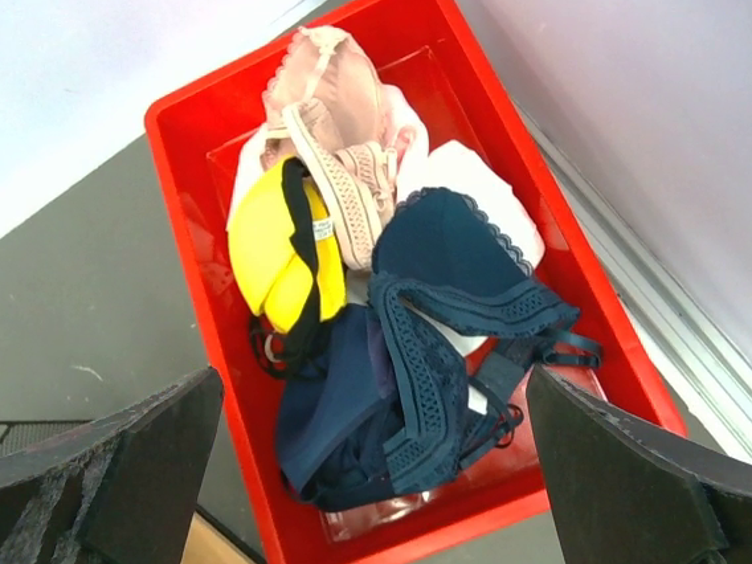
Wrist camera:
Q: The red bin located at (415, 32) — left of the gripper or not?
A: no
Q: Ignoring left-right and up-down, how far ahead of the fingers along the gripper's axis is the red bin? Roughly is fine.
A: around 42cm
